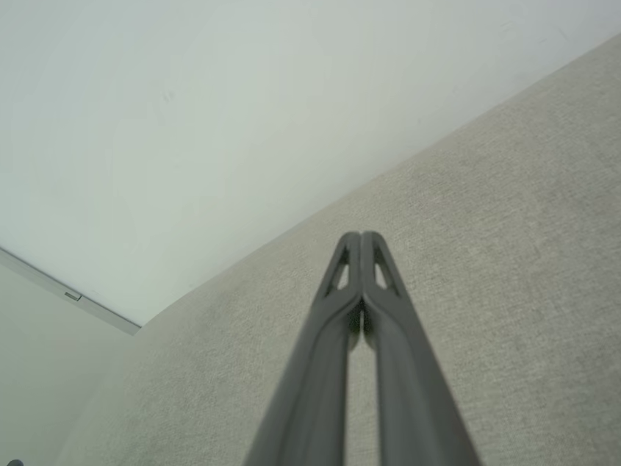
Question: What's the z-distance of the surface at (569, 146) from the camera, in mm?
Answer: 253 mm

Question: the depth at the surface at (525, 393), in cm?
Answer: 17.3 cm

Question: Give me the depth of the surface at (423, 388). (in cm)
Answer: 6.0 cm

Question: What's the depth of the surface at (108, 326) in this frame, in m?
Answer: 1.093 m

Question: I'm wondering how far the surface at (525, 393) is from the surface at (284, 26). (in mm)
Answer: 544 mm

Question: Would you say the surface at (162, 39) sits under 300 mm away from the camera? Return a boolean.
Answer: false

